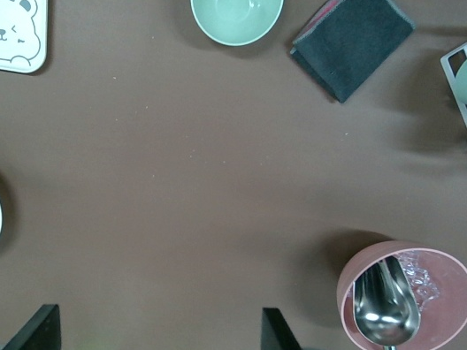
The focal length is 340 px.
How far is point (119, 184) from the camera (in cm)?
57.6
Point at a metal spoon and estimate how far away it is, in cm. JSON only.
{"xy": [386, 306], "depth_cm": 55.4}
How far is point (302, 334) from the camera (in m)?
0.653
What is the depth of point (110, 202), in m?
0.587
